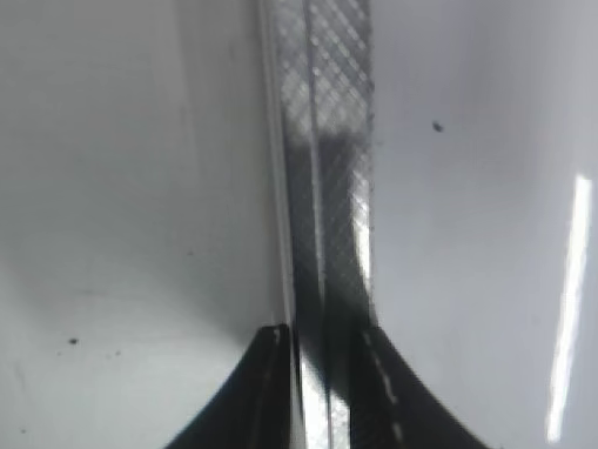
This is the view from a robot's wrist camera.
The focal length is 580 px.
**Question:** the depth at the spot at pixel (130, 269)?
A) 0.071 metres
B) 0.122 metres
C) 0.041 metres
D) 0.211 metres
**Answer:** B) 0.122 metres

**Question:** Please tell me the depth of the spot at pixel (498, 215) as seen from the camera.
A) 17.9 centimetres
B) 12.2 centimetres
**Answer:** B) 12.2 centimetres

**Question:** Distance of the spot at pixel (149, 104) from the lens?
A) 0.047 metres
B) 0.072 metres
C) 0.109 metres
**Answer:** C) 0.109 metres

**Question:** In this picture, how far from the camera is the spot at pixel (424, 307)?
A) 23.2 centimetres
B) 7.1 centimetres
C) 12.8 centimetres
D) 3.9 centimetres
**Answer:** C) 12.8 centimetres

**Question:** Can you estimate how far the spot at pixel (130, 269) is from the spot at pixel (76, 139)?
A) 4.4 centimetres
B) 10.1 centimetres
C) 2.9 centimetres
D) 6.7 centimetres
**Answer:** C) 2.9 centimetres

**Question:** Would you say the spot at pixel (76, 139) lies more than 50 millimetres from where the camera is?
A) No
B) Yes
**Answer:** B) Yes

